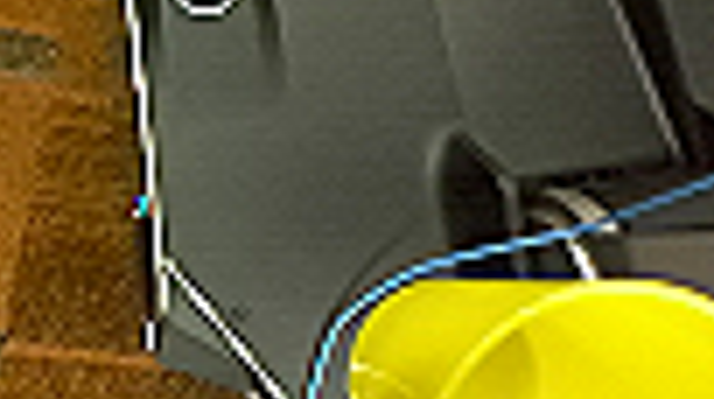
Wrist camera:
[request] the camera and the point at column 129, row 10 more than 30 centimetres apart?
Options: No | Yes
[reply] Yes
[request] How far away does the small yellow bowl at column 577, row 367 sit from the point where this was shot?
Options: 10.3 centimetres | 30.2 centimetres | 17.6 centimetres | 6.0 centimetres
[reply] 17.6 centimetres
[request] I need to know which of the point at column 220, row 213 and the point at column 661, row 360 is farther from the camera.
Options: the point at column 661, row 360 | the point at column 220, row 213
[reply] the point at column 220, row 213
